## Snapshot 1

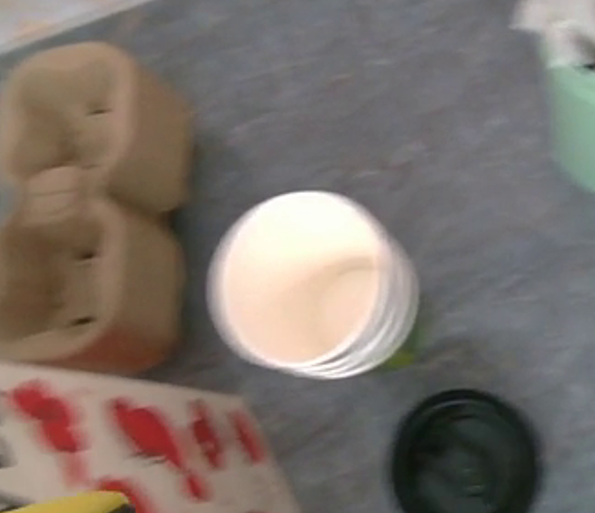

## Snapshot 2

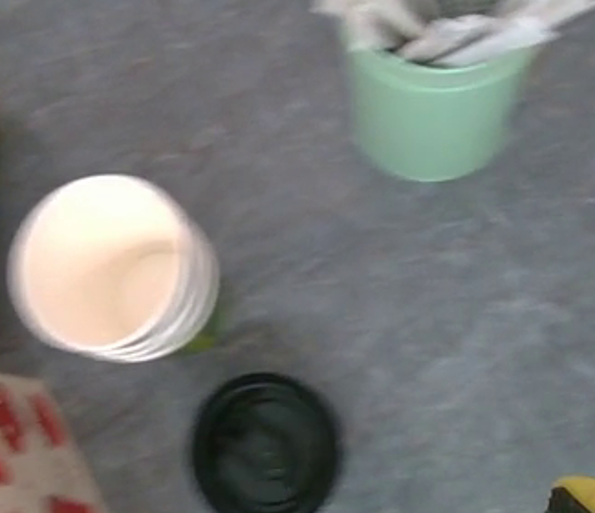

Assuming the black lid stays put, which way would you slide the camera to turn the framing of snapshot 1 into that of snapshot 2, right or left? right
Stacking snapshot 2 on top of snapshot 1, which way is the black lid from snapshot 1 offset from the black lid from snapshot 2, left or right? right
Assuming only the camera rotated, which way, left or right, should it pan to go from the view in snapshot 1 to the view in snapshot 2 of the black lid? right
